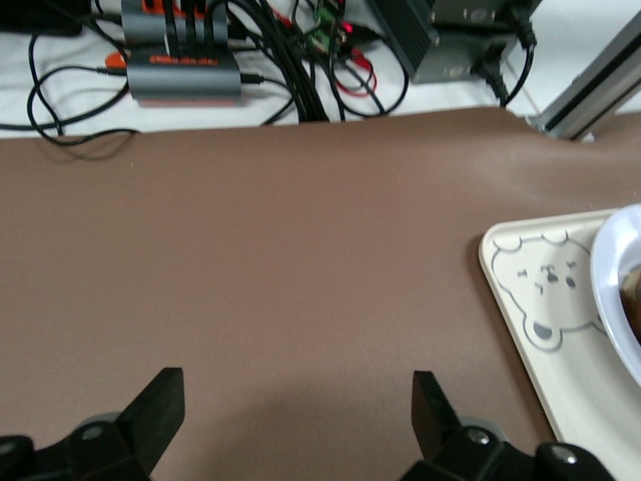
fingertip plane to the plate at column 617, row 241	0.183 m
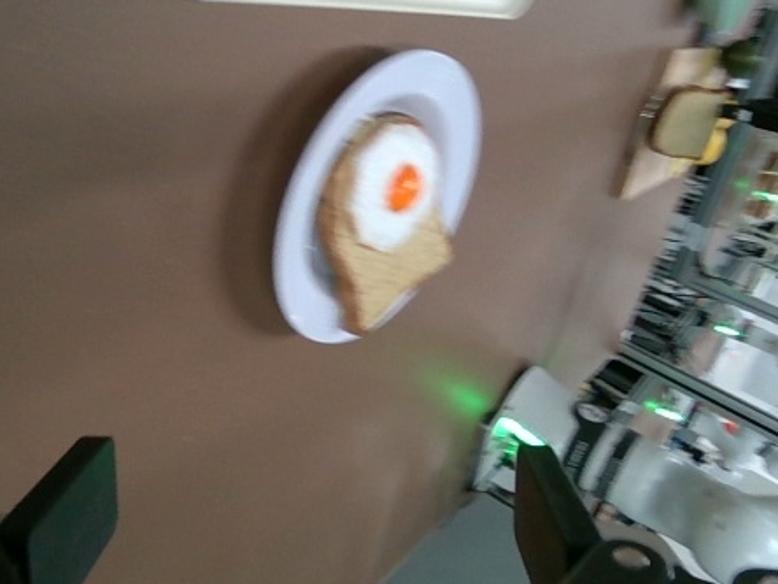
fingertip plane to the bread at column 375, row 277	0.331 m
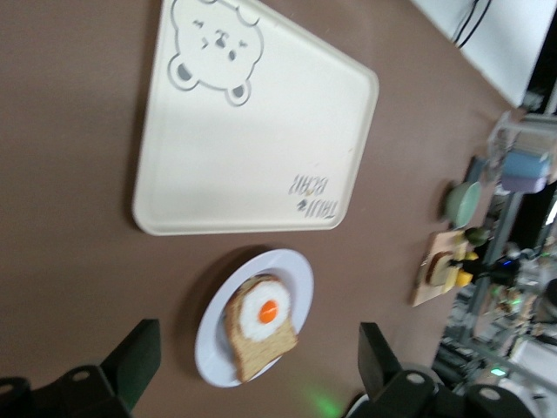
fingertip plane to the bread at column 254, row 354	0.319 m
